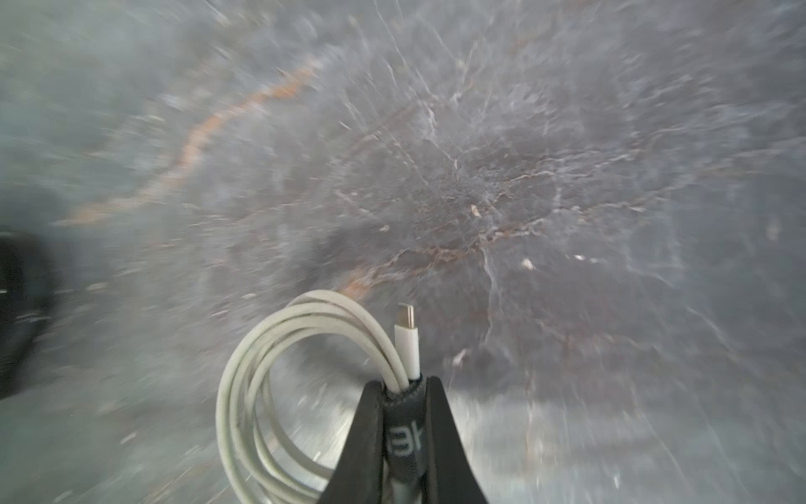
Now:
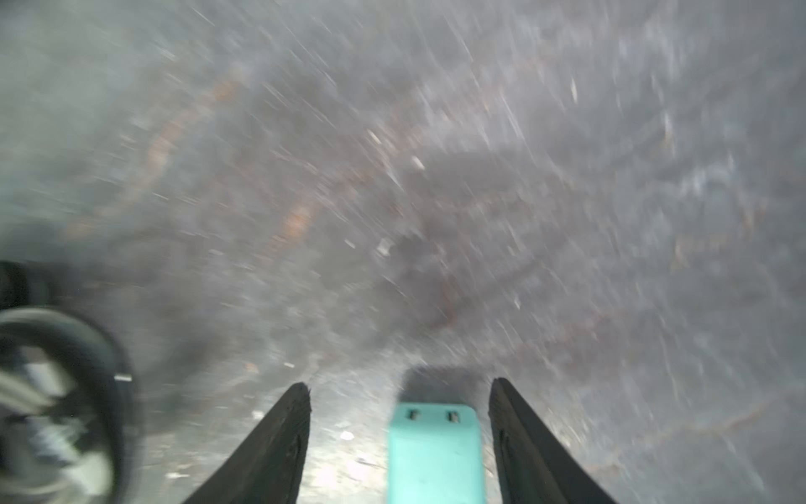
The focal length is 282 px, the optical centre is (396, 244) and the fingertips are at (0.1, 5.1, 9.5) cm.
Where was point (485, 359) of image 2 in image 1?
out of view
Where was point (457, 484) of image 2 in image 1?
out of view
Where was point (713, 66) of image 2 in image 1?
out of view
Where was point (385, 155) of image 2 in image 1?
[485, 237]
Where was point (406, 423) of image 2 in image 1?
out of view
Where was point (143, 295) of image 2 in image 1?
[153, 317]
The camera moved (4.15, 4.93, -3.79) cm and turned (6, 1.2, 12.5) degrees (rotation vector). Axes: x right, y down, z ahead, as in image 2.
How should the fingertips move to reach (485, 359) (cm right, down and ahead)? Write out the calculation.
Same point in image 1: out of view, so can't triangulate
Depth ≈ 14.1 cm
Right of the camera ≈ 4.5 cm
Down from the camera ≈ 5.4 cm
Offset = (right, down, depth) − fingertips = (4.5, 5.4, 14.1) − (0.1, 5.1, 9.5) = (4.4, 0.3, 4.6) cm
If I closed now, would that point be between the fingertips? no
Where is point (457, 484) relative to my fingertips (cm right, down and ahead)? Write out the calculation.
Same point in image 1: out of view, so can't triangulate
Depth ≈ 11.5 cm
Right of the camera ≈ 2.5 cm
Down from the camera ≈ 9.2 cm
Offset = (right, down, depth) − fingertips = (2.5, 9.2, 11.5) − (0.1, 5.1, 9.5) = (2.4, 4.1, 2.0) cm
If I closed now, would that point be between the fingertips? no
